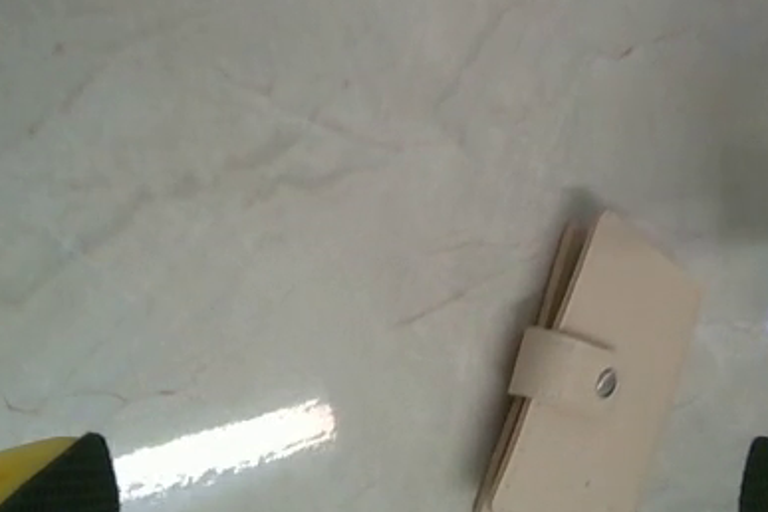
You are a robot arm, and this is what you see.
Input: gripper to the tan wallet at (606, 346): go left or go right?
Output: right
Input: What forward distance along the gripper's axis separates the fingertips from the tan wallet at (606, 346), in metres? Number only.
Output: 0.145
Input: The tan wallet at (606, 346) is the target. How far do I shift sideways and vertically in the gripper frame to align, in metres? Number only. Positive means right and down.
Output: (0.062, 0.092)
